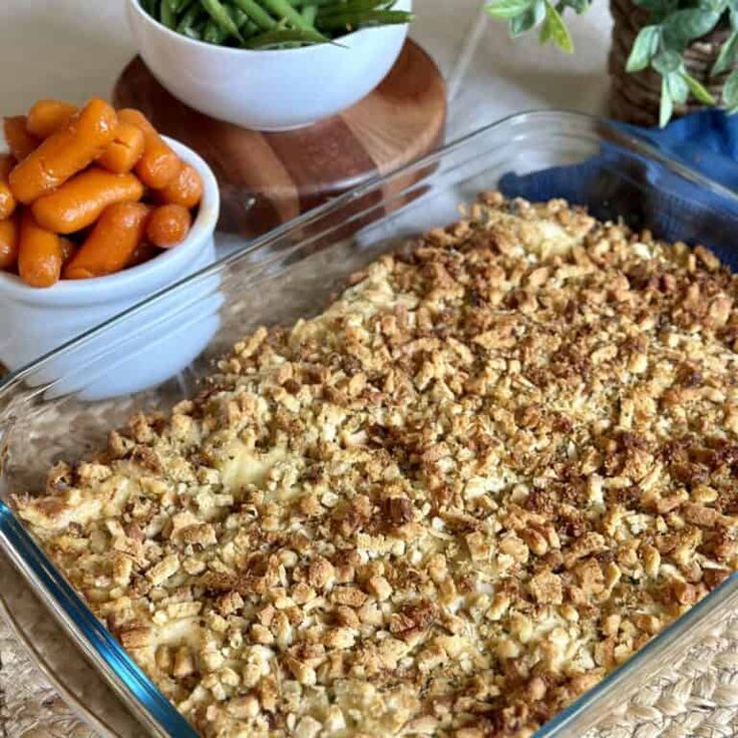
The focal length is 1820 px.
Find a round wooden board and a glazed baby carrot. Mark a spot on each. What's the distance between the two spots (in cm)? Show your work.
Round wooden board: at (303, 152), depth ≈ 99.5 cm
Glazed baby carrot: at (84, 200), depth ≈ 88.6 cm
Offset across the image ≈ 10.8 cm
Depth offset = 99.5 - 88.6 = 10.9 cm
Distance = sqrt(offset across the image^2 + depth offset^2) = sqrt(10.8^2 + 10.9^2) = 15.3 cm
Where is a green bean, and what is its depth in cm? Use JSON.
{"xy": [362, 19], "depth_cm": 96.0}
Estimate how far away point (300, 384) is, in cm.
88.7
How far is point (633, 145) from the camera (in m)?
0.99
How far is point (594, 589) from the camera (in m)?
0.82
